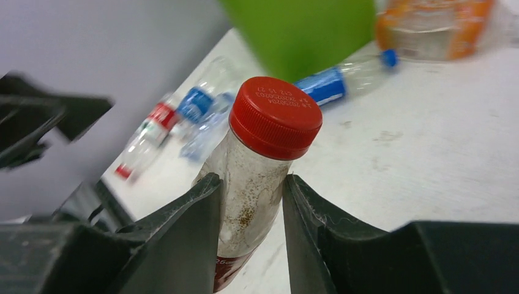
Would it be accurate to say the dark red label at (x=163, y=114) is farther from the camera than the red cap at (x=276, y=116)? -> Yes.
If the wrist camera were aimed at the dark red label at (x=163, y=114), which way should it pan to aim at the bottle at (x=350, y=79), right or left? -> Right.
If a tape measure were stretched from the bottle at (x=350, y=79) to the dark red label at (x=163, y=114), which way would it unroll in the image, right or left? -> Left.
